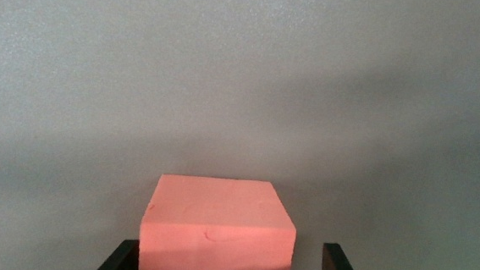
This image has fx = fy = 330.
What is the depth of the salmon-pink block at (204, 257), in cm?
13.2
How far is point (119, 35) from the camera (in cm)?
16.3
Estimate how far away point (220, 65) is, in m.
0.173
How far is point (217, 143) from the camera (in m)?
0.181
